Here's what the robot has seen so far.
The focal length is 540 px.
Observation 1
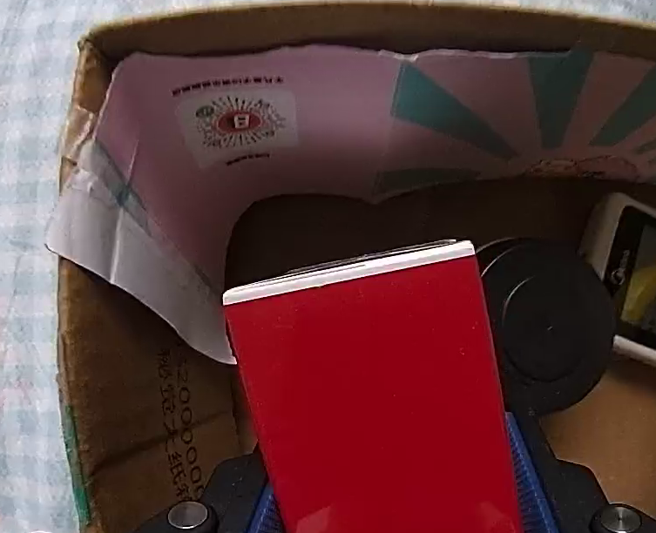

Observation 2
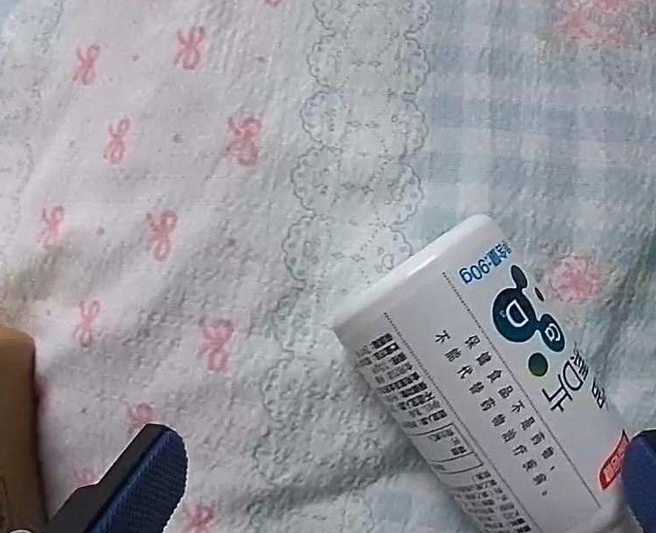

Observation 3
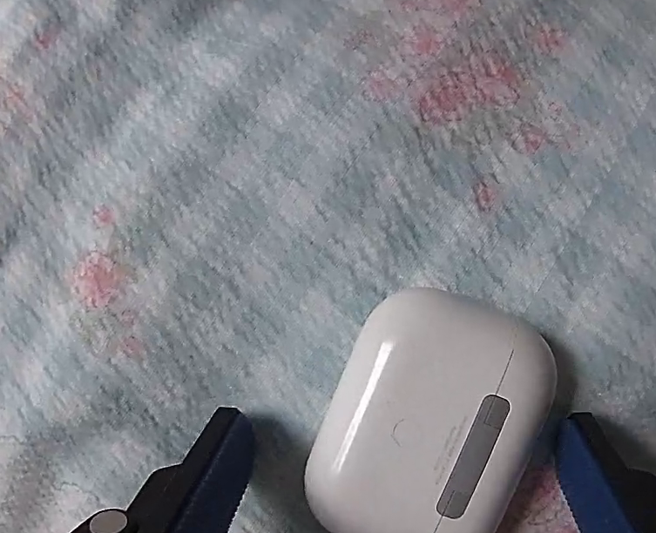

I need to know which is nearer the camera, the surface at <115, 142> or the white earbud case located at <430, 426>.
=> The white earbud case located at <430, 426>.
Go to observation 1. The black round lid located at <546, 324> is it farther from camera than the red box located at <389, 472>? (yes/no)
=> Yes.
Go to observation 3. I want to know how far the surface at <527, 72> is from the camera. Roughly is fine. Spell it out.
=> One hundred twenty-nine millimetres.
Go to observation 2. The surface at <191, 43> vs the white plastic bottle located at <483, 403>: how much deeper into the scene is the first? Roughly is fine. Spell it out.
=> Fifty-four millimetres.
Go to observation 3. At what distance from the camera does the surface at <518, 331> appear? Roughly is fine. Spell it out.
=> Ninety-nine millimetres.
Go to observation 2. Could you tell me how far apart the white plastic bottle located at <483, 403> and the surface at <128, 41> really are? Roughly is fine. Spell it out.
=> One hundred seventy millimetres.
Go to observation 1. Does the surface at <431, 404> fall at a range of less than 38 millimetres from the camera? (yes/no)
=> No.
